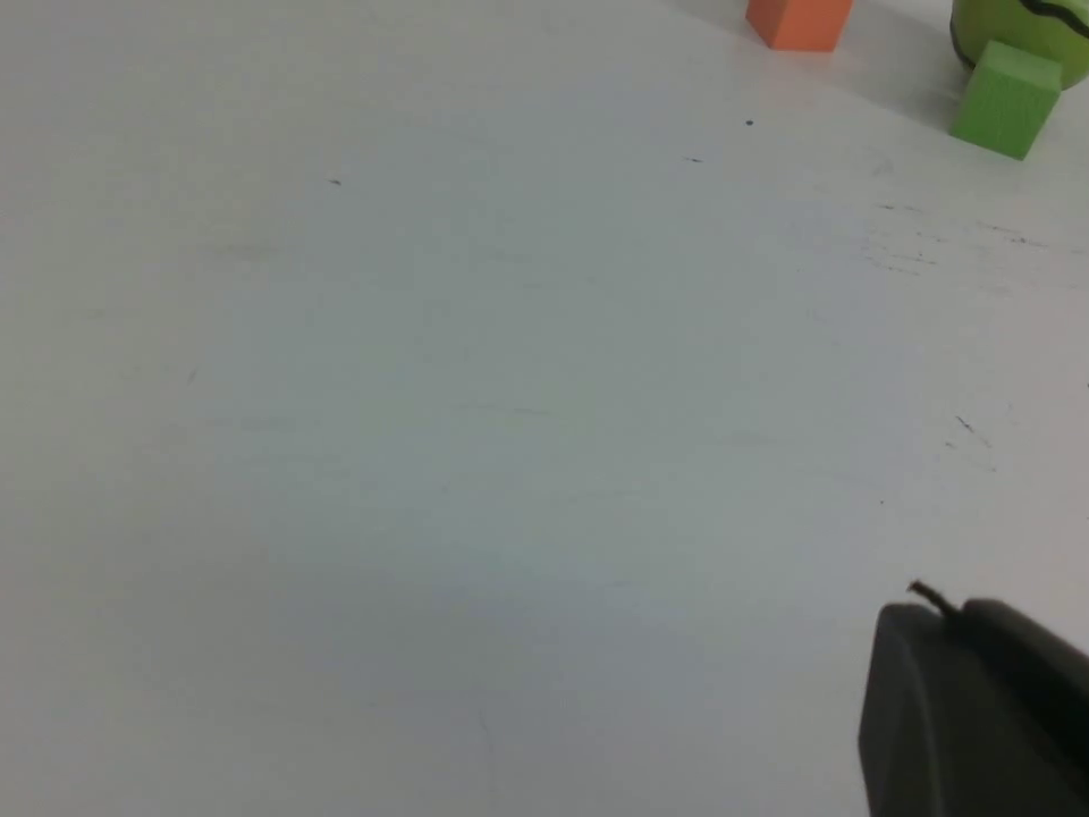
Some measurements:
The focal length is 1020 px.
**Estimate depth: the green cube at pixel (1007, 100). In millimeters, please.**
Somewhere near 459 millimeters.

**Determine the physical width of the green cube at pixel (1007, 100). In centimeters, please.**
Approximately 3.9 centimeters.

